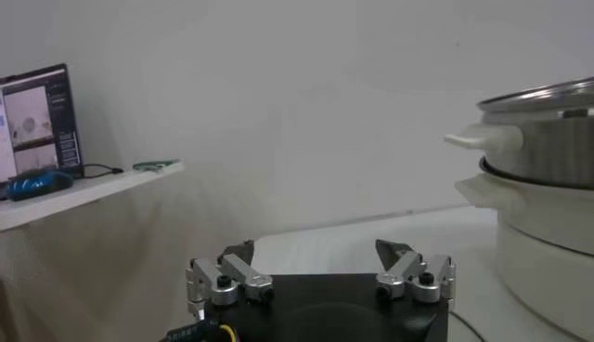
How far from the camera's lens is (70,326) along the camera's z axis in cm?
90.1

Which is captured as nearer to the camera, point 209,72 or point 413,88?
point 413,88

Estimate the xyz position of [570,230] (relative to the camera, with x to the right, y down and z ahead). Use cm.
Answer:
(22.3, 4.4, 24.8)

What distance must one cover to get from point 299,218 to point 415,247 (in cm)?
28.3

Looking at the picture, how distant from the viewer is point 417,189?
654mm

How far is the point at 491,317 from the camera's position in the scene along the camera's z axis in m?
0.32

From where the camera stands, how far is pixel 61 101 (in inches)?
26.31

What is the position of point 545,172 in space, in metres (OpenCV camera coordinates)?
(0.208, -0.003, 0.254)

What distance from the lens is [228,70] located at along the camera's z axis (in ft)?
2.22

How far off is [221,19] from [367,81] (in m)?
0.34

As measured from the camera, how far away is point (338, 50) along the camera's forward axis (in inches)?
24.74

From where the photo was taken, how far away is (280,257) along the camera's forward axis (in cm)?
57.6

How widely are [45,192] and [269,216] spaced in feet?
1.37

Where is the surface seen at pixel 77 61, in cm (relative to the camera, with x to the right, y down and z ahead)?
(-53.2, -27.6, 73.5)

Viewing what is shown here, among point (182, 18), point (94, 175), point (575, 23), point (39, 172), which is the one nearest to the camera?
point (39, 172)

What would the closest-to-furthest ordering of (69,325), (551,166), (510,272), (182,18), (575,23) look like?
(551,166), (510,272), (575,23), (182,18), (69,325)

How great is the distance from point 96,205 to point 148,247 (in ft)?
0.59

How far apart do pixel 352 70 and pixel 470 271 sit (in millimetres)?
429

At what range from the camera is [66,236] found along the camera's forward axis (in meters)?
0.84

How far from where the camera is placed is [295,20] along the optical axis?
63.1cm

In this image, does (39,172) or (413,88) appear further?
(413,88)

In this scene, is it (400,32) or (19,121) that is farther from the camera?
(19,121)

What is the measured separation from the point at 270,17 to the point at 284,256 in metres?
0.49
